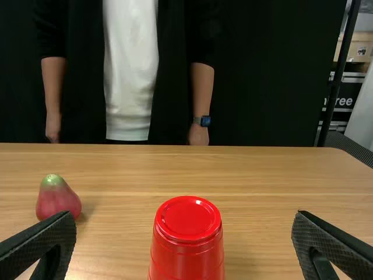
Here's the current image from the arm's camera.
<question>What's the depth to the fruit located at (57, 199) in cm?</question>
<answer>The camera is 32.7 centimetres from the fruit located at (57, 199).</answer>
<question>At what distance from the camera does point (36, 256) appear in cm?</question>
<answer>Close to 7.2 centimetres.</answer>
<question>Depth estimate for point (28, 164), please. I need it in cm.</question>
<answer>52.8 centimetres or so.</answer>
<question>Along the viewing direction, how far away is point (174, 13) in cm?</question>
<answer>About 57.5 centimetres from the camera.</answer>
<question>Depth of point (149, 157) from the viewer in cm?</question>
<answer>Its depth is about 56.9 centimetres.</answer>
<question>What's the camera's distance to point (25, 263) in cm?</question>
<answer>I'd say 6.7 centimetres.</answer>
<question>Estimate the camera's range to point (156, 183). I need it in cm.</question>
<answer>Estimated at 46.5 centimetres.</answer>
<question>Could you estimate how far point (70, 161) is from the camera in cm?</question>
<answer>54.6 centimetres.</answer>
